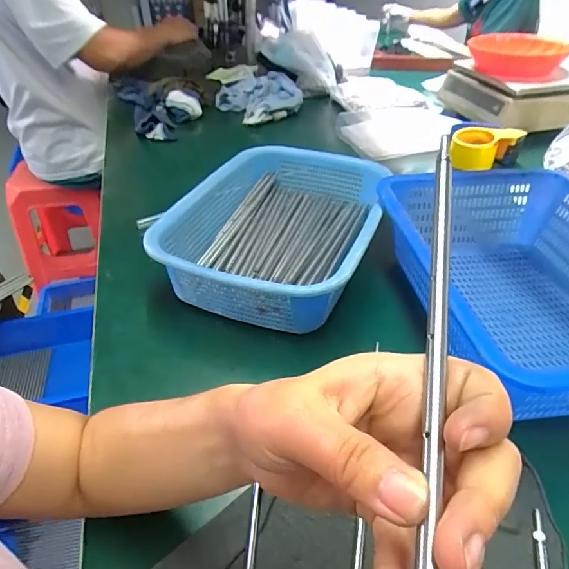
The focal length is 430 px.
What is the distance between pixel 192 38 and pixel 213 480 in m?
1.166

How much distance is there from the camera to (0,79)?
1027 millimetres

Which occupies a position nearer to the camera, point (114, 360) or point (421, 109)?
point (114, 360)

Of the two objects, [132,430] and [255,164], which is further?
[255,164]

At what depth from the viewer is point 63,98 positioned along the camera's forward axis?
3.485ft

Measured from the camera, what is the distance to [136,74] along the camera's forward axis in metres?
1.058

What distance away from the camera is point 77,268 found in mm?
1392

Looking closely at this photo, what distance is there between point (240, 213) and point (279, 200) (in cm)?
7.1

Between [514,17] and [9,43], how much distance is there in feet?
4.819

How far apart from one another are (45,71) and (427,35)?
4.028 feet

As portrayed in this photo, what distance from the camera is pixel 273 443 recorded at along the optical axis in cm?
16.0

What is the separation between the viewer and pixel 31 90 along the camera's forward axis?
1023 millimetres

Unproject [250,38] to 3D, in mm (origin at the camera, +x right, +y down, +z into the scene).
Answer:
(-92, -668, 1176)

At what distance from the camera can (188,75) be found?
105.4 cm

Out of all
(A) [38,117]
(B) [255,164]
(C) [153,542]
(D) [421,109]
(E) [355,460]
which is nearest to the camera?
(E) [355,460]

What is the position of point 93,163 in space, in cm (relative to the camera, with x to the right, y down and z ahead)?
(-50.2, -31.6, 113.7)

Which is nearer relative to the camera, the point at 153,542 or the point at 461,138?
the point at 153,542

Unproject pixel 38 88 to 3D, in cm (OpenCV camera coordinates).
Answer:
(-57.6, -46.0, 101.7)

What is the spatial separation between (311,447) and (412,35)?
5.730 ft

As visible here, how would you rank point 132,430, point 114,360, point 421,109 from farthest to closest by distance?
point 421,109 > point 114,360 > point 132,430

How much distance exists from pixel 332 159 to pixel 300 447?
0.573 metres

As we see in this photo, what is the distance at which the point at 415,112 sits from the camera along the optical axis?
94.8cm

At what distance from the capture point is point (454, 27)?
154.4cm
